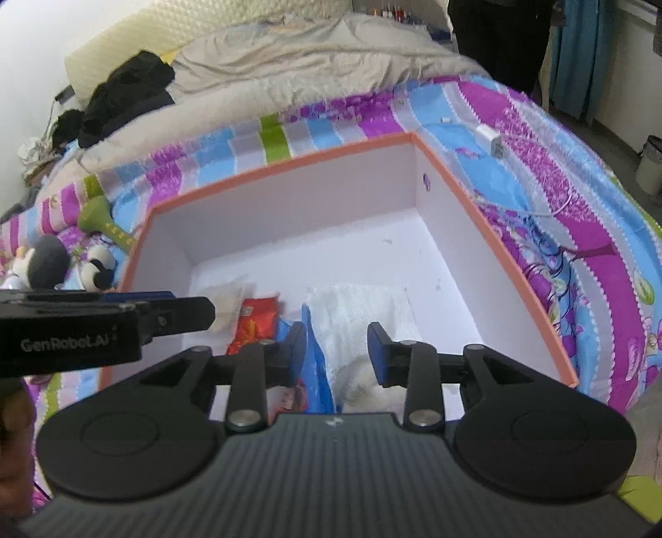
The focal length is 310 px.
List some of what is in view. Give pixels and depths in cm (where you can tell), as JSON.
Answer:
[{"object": "white cloth-like pack", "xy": [364, 315]}, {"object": "beige duvet", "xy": [310, 54], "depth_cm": 71.4}, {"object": "panda plush", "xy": [97, 265], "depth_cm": 39.5}]

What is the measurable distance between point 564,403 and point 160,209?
15.22 inches

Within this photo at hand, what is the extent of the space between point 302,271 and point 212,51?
93.4 cm

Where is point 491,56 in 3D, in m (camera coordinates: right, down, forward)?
(0.481, -0.623, 0.706)

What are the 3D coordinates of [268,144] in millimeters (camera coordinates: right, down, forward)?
(-126, -216, 545)

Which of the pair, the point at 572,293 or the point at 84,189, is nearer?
the point at 572,293

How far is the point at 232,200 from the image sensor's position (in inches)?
13.11

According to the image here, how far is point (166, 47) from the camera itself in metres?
1.268

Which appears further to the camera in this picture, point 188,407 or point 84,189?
point 84,189

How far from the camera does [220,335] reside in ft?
1.009

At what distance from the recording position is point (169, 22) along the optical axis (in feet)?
3.840

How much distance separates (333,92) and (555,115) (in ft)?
6.014

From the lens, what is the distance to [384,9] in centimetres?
141.1

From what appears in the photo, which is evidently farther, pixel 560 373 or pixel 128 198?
pixel 128 198

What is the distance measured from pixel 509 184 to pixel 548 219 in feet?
0.266

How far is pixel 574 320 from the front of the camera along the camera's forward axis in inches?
9.06

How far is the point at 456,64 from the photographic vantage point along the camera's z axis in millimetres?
616

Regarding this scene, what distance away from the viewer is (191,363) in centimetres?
8.4
